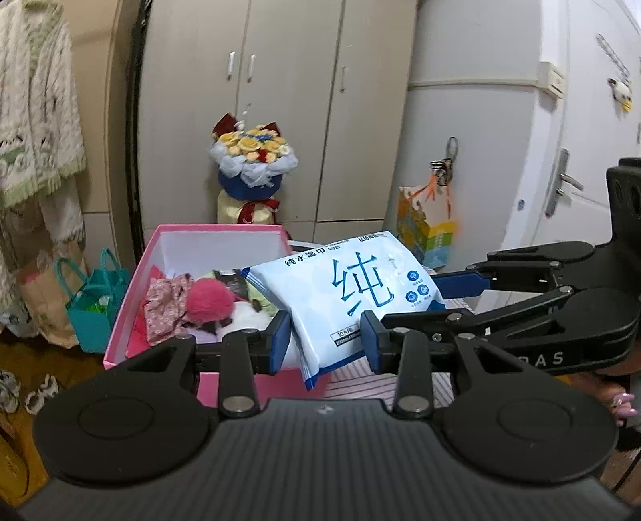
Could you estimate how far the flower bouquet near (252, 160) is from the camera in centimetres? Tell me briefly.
It's 78.8 centimeters away.
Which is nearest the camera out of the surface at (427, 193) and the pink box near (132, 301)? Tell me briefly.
The closer one is the pink box near (132, 301).
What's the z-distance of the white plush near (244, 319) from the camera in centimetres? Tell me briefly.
Around 33.5 centimeters.
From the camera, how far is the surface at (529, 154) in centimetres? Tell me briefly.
About 65.7 centimeters from the camera.
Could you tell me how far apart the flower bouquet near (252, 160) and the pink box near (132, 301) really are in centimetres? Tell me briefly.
About 58.9 centimeters.
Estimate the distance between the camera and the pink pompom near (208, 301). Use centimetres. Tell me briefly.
It's about 32.0 centimeters away.
